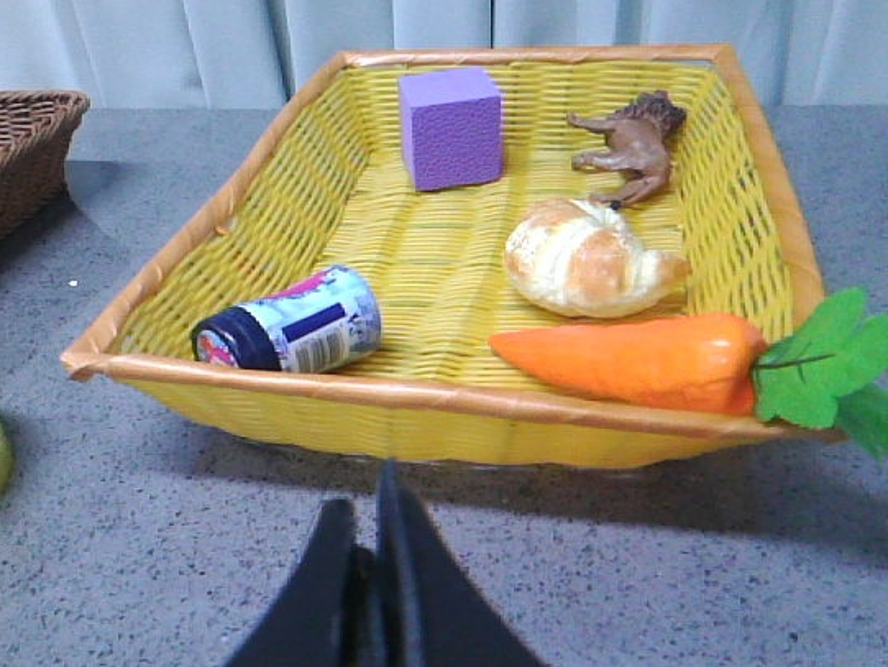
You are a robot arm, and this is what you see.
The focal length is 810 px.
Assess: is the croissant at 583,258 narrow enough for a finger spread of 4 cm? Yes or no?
no
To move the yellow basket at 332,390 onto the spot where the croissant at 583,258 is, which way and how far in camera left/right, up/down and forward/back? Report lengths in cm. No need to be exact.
right by 12 cm / up by 6 cm / forward by 10 cm
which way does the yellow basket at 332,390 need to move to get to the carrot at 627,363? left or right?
right
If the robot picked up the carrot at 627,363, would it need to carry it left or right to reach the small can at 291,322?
left
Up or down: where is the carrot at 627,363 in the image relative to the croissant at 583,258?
down
